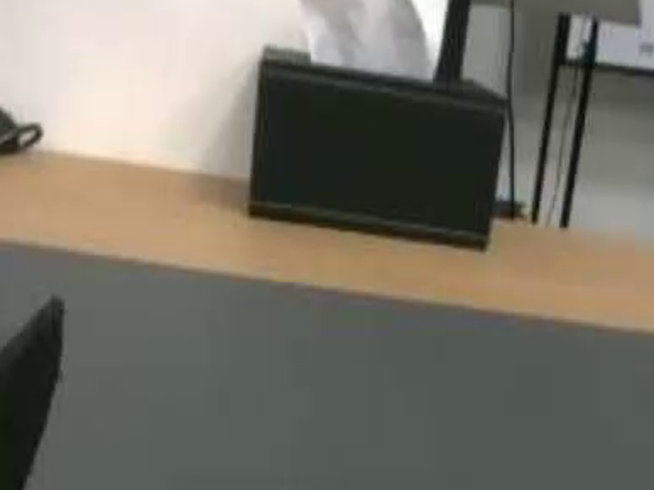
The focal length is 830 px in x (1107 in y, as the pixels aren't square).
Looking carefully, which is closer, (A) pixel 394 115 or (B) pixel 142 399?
(B) pixel 142 399

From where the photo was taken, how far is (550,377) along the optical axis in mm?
462

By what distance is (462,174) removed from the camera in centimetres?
68.5

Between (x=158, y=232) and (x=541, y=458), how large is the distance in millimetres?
334

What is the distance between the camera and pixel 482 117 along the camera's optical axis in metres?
0.68

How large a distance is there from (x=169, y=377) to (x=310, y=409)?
0.224 feet

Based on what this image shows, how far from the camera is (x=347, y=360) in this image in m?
0.44

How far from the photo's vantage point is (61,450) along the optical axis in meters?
0.32

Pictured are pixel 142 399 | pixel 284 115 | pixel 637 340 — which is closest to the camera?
pixel 142 399

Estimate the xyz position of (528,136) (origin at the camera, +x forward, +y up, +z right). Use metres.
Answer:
(2.927, 0.282, 0.703)

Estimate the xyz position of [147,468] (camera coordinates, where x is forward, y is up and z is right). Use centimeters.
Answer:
(31.6, -6.6, -7.0)

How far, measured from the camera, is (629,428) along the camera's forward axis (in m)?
0.42

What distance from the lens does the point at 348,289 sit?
1.823 feet

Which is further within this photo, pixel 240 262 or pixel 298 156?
pixel 298 156

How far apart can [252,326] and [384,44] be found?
0.31 meters

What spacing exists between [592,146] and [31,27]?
2523 millimetres

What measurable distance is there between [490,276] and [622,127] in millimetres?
2531

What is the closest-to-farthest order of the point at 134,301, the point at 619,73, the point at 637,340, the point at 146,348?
the point at 146,348, the point at 134,301, the point at 637,340, the point at 619,73

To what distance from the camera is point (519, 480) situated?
354 mm

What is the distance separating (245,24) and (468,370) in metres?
0.41

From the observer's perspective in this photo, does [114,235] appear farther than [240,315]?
Yes

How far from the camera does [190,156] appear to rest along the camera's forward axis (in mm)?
794

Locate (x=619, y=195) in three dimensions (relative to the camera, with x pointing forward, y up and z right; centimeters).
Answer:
(301.8, 13.2, 105.8)
